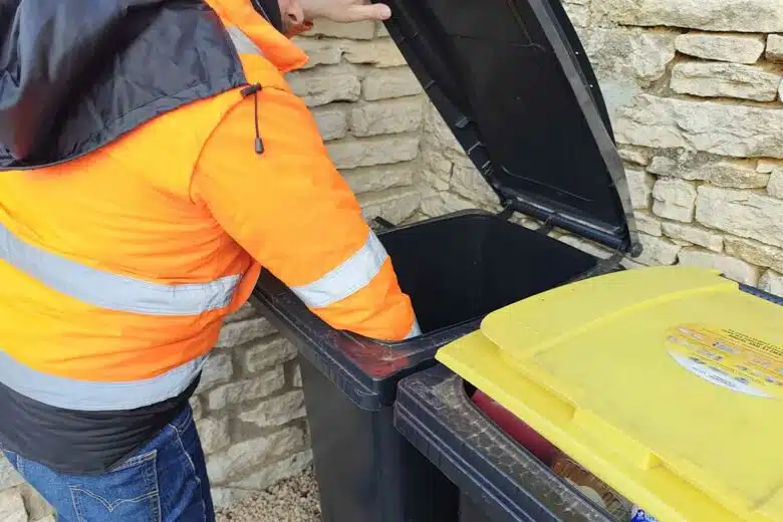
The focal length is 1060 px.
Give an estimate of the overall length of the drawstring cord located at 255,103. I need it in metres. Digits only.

0.103

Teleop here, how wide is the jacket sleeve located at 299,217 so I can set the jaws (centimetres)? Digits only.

18.6

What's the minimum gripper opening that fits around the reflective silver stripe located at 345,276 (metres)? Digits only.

0.052

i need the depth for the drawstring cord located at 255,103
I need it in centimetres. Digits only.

158.1

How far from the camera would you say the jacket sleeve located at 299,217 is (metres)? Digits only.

1.650

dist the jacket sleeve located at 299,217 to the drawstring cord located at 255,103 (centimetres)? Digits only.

19.0

